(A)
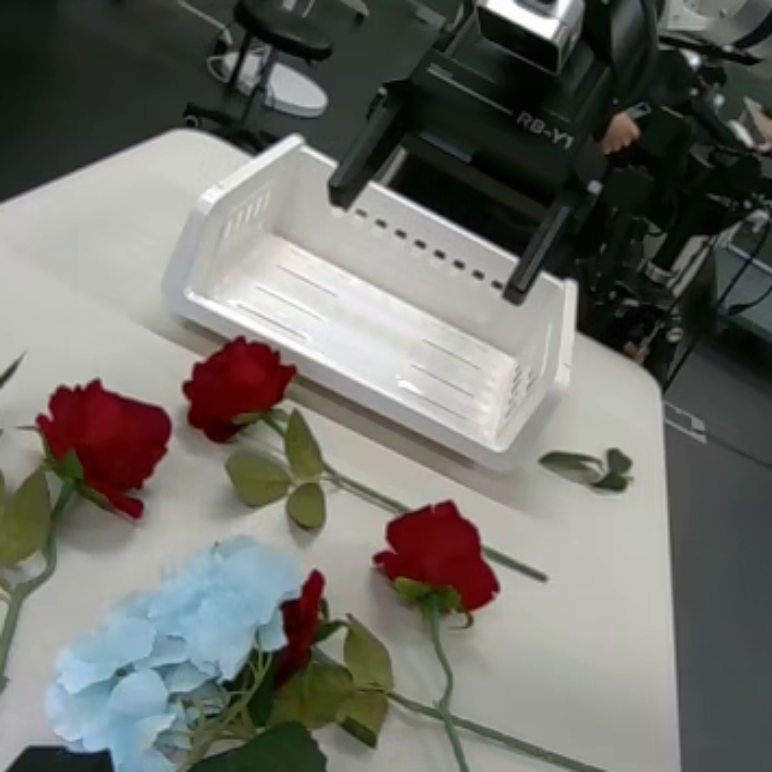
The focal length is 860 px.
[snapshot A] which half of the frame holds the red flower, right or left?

Left.

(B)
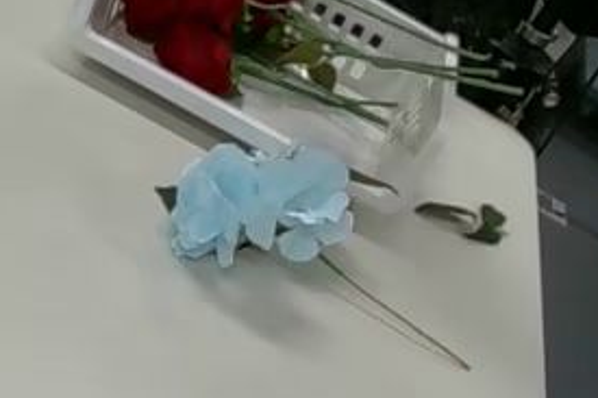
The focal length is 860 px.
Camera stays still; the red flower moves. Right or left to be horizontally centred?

Right.

